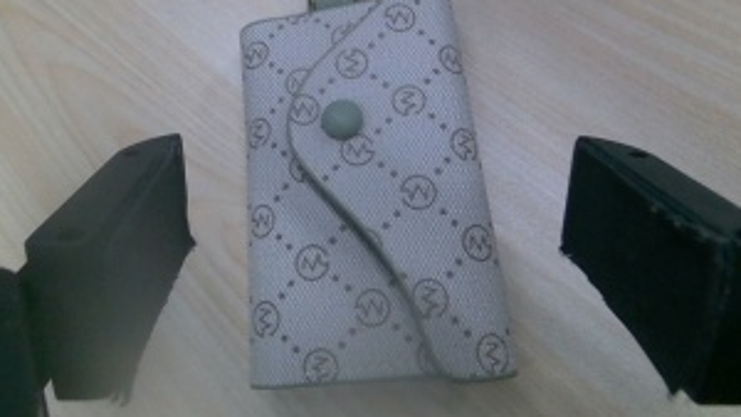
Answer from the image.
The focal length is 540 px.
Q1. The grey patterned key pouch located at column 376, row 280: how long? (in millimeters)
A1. 99 millimeters

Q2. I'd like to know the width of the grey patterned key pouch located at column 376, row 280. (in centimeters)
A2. 6.0 centimeters

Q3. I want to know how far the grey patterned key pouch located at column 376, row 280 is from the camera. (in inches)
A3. 5.0 inches

